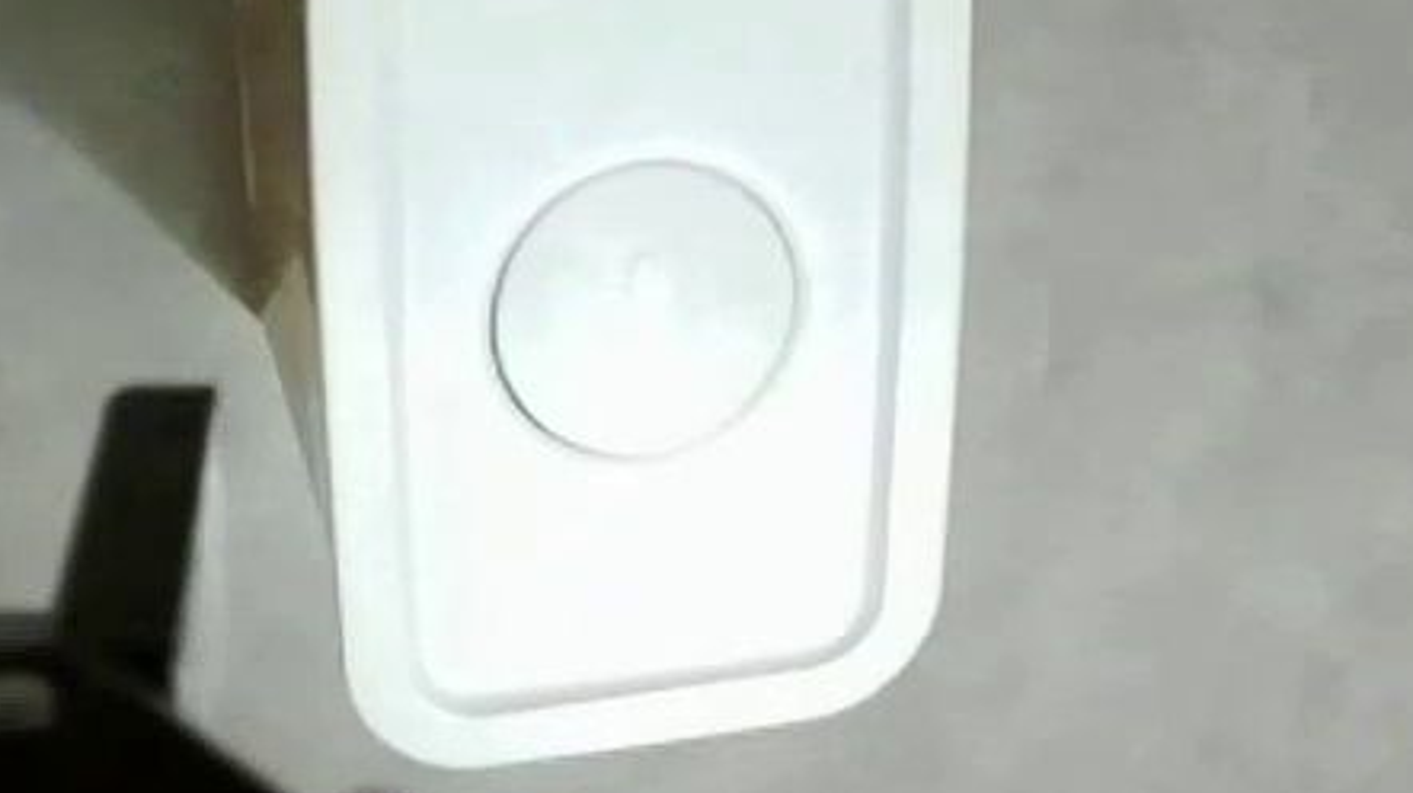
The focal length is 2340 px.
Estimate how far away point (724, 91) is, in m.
0.364
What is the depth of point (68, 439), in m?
0.541
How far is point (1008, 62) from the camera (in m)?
0.552
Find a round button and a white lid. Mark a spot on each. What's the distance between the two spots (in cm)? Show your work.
Round button: pixel (653, 292), depth ≈ 37.3 cm
White lid: pixel (640, 4), depth ≈ 35.6 cm
Offset across the image ≈ 4.4 cm
Depth offset = 37.3 − 35.6 = 1.7 cm
Distance = √(offset across the image² + depth offset²) = √(4.4² + 1.7²) = 4.7 cm
